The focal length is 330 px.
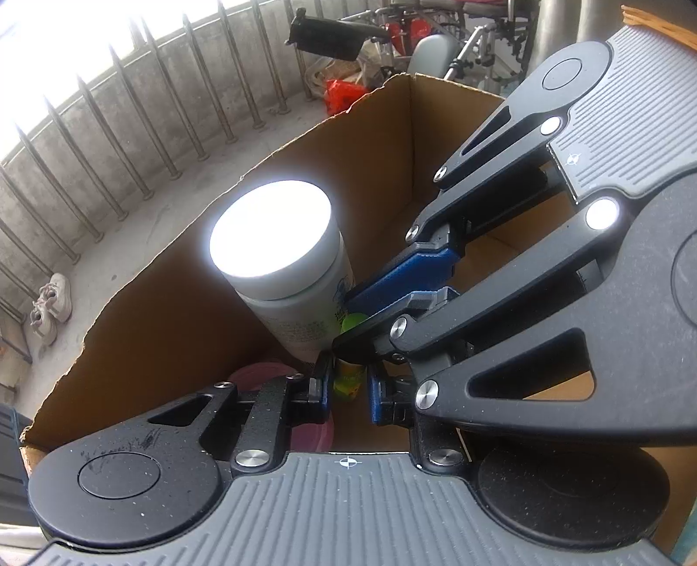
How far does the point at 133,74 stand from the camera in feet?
2.718

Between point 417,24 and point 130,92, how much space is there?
1.185 m

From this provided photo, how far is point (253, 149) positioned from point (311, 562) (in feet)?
4.692

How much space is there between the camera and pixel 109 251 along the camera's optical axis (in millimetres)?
1070

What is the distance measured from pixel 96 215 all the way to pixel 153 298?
1540 millimetres

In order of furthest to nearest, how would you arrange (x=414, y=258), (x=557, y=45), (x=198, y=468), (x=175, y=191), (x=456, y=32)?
(x=175, y=191), (x=456, y=32), (x=557, y=45), (x=414, y=258), (x=198, y=468)

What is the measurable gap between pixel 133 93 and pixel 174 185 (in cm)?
46.9

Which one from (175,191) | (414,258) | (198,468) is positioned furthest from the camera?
(175,191)

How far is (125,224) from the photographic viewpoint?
1.150 m

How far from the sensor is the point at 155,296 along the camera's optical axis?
13.5 cm

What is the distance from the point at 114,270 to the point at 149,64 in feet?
2.695

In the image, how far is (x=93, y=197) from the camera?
1.082 m

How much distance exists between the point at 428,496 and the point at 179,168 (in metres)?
1.550

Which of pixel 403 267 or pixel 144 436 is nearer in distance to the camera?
pixel 144 436

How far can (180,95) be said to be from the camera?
1016mm

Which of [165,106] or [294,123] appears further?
[294,123]

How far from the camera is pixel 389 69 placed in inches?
41.89

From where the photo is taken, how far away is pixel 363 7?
114.4 cm

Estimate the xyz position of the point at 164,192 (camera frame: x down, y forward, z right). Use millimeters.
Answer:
(-410, 1211, -823)

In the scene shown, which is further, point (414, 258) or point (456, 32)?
point (456, 32)

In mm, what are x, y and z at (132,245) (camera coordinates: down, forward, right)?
(-161, 1064, -870)

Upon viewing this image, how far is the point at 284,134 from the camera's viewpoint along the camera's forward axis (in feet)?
4.186

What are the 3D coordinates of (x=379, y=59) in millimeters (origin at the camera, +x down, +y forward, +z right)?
(-892, 1045, 109)
